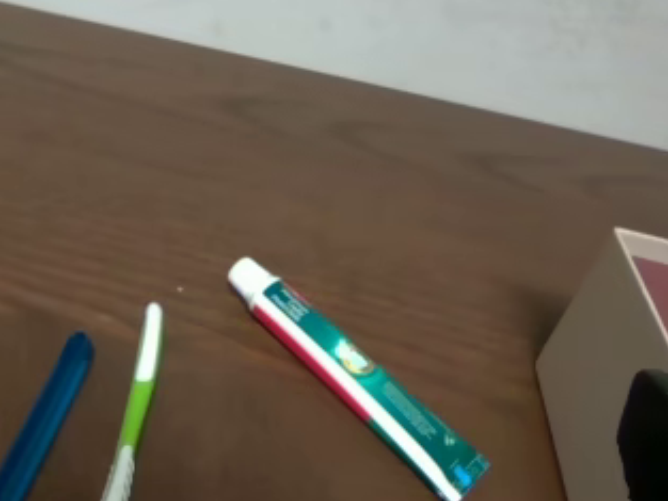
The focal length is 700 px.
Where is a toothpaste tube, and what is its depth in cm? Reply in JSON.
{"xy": [438, 455], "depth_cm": 28.5}
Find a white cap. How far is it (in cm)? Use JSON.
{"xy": [250, 278], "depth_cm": 34.1}
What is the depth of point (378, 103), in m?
0.590
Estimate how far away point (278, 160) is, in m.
0.478
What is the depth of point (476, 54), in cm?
59.8
